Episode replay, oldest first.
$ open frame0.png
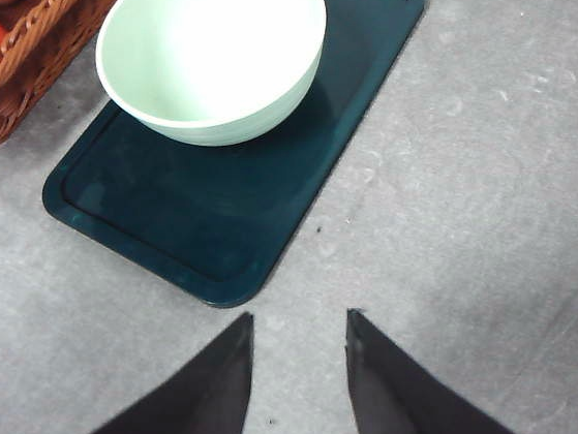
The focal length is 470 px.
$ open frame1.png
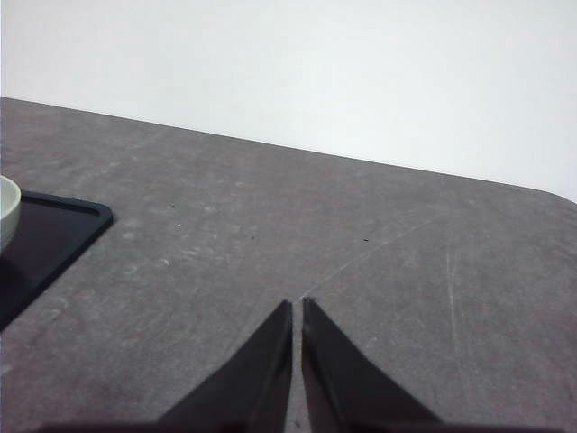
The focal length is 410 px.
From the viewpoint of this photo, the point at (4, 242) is 305 millimetres away.
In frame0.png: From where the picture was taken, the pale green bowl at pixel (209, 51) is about 319 millimetres away.
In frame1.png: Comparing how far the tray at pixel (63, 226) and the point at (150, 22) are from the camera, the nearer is the tray at pixel (63, 226).
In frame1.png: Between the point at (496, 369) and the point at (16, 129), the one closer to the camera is the point at (496, 369).
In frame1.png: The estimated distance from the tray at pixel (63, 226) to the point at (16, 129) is 314 millimetres.
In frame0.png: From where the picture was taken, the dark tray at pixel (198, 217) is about 288 millimetres away.
